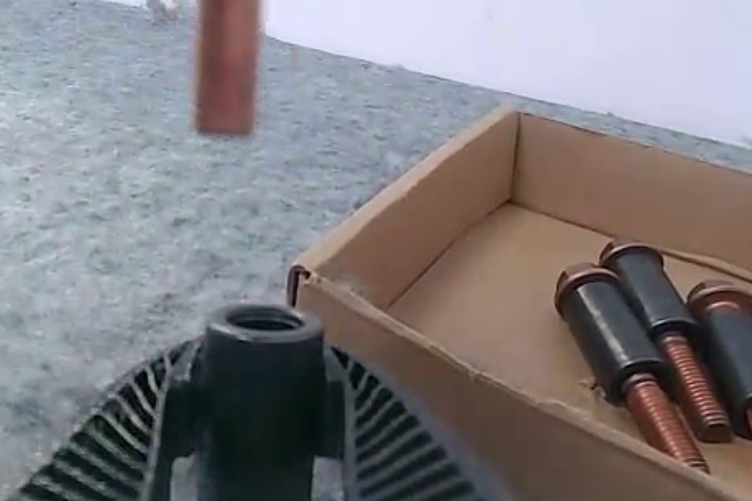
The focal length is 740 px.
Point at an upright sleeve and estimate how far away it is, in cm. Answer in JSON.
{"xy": [256, 424], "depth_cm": 11.8}
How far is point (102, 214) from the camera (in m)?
0.293
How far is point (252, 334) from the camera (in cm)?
11.7
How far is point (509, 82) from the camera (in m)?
0.435
